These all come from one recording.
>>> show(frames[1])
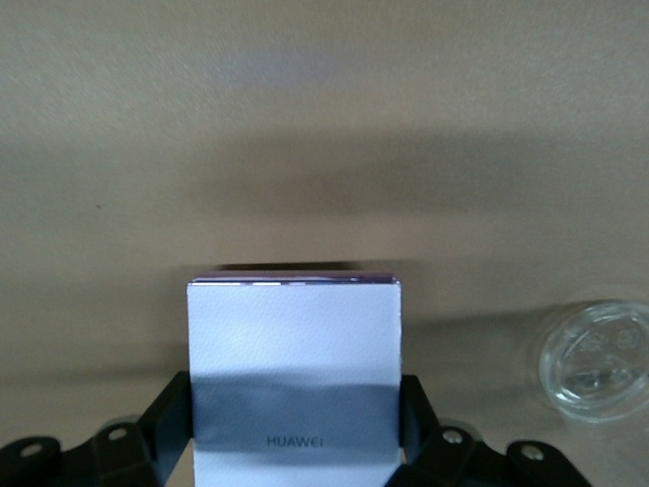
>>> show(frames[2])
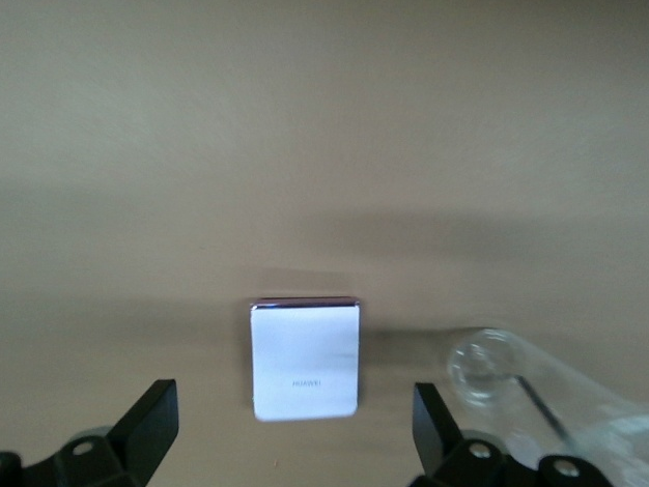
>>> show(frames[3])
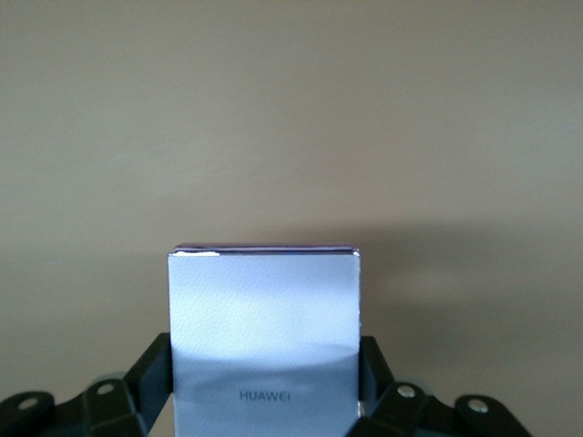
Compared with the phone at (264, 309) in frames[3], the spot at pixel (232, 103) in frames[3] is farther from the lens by 89mm.
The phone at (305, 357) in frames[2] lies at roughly 281mm from the camera.
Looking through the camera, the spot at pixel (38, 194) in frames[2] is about 263mm away.
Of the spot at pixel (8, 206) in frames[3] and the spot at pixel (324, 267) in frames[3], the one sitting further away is the spot at pixel (8, 206) in frames[3].
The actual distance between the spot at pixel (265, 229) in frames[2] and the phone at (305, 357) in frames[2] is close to 94mm.
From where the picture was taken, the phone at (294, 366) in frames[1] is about 135mm away.
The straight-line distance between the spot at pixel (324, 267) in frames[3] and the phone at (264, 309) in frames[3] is 29mm.
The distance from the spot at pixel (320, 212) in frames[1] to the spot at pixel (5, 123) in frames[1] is 115mm.
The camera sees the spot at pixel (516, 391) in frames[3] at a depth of 240mm.
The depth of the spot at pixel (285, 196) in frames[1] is 151mm.
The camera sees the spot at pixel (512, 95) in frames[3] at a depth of 226mm.
